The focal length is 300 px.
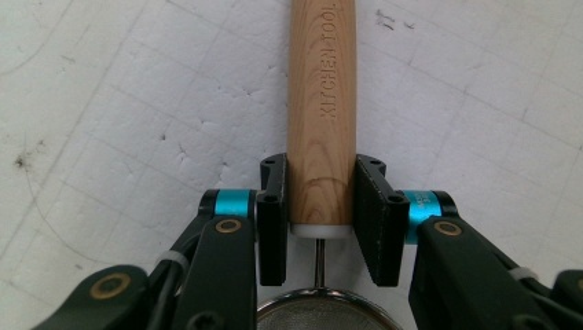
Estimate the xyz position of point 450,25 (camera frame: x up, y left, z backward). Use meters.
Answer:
(0.054, -0.063, -0.116)

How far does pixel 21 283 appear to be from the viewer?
10.5 centimetres

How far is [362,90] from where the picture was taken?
0.370 ft

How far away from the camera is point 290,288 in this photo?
0.100 m

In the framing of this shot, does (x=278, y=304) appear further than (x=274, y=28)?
No

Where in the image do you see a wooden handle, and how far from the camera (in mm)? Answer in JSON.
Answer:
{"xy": [321, 103], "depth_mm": 83}

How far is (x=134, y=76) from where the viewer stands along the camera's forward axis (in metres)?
0.112

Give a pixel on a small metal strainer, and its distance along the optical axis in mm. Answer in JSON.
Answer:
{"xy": [323, 312], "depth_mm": 89}

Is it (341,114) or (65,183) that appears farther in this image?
(65,183)

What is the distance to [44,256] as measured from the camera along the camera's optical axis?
10.6 cm

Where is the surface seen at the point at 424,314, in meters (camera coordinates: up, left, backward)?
(-0.034, -0.030, -0.067)

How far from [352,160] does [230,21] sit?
7.4cm

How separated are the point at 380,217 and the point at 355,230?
0.71 inches

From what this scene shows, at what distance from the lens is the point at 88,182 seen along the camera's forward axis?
0.355ft

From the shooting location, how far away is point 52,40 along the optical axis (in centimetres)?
11.2

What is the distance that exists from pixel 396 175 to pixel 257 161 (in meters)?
0.052

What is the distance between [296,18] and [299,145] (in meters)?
0.040

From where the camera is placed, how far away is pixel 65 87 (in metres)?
0.111

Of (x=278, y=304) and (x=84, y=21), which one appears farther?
(x=84, y=21)
